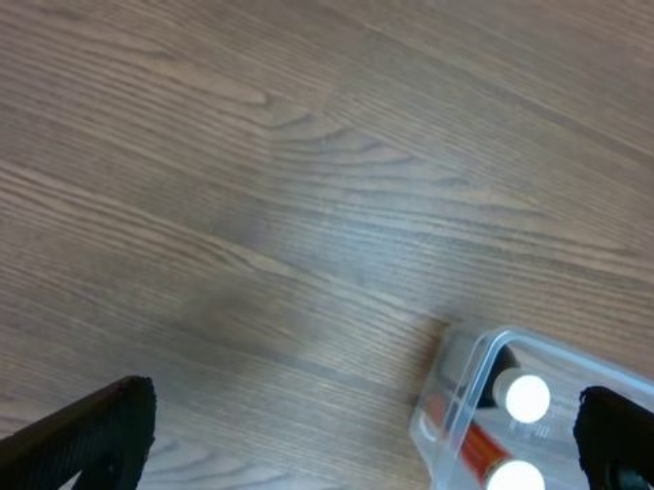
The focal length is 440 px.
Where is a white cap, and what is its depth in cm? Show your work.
Pixel: (521, 392)
Edge pixels: (511, 416), (531, 374)
Size in pixels = sqrt((531 - 511)^2 + (416 - 374)^2) = 47 px
Real size ≈ 2.9 cm
Depth = focal length * real size / size in pixels = 440 * 2.9 / 47 = 27.1 cm
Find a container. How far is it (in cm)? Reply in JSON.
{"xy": [476, 433], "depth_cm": 29.5}
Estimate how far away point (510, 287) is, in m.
0.397
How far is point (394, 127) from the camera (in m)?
0.377
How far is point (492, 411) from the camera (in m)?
0.394
